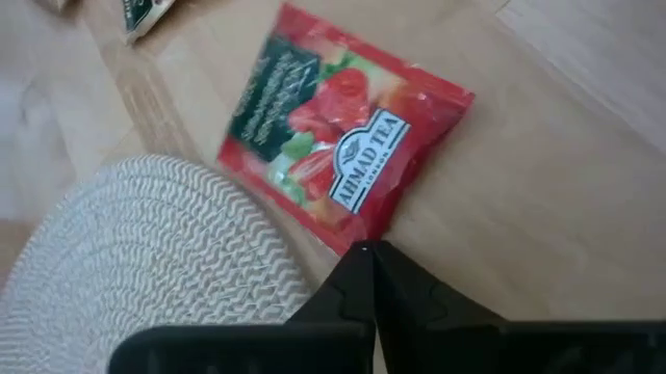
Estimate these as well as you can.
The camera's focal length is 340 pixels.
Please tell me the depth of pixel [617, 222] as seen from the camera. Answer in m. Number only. 0.076
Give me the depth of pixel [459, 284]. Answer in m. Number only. 0.088
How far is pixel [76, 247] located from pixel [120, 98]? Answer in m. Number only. 0.066
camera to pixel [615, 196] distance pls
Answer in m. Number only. 0.077
